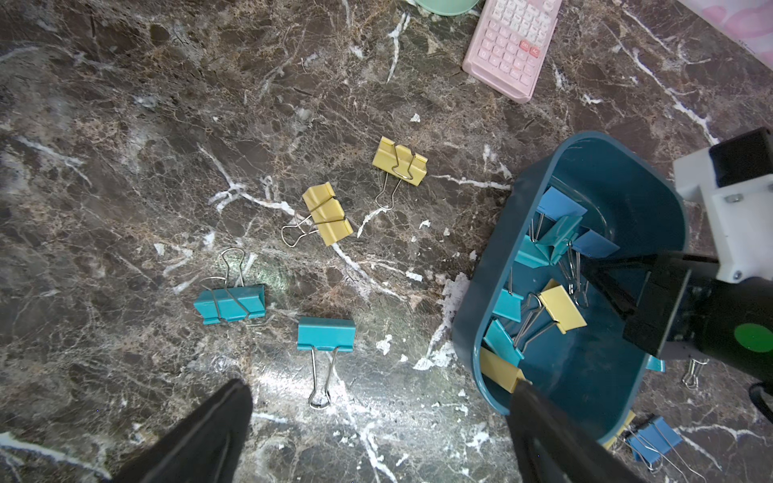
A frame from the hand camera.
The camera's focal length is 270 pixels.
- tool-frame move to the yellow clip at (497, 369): 4.3 inches right, 4.7 inches down and 4.2 inches forward
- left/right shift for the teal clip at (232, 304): 4.8 inches left
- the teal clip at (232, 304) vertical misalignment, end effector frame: 2.3 inches down
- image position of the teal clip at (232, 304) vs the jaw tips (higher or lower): higher
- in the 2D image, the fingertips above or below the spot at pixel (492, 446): above
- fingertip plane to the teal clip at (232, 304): 4.6 inches
